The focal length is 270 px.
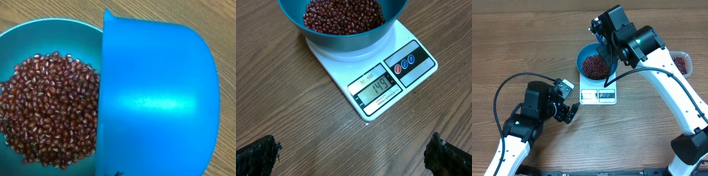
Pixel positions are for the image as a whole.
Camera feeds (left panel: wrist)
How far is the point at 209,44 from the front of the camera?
0.396 metres

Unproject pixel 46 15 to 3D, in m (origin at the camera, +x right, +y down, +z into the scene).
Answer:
(-0.093, -0.094, 0.346)

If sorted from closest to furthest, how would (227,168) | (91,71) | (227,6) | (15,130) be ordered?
1. (15,130)
2. (91,71)
3. (227,168)
4. (227,6)

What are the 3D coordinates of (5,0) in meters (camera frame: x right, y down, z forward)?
(-0.143, -0.111, 0.337)

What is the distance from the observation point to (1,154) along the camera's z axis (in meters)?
0.256

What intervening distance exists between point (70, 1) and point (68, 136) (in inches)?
7.17

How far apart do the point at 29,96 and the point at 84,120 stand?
0.062m

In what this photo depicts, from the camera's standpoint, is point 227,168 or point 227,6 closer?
point 227,168

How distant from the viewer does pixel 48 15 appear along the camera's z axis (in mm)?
347

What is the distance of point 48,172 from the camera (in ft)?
0.890

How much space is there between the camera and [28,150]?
0.272m

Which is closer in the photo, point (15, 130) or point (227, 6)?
point (15, 130)

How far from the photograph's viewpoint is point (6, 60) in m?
0.263

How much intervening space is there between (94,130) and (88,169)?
4.1cm

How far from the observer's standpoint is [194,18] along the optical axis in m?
0.396

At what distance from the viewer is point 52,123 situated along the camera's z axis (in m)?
0.273

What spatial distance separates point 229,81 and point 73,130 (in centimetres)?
24.0
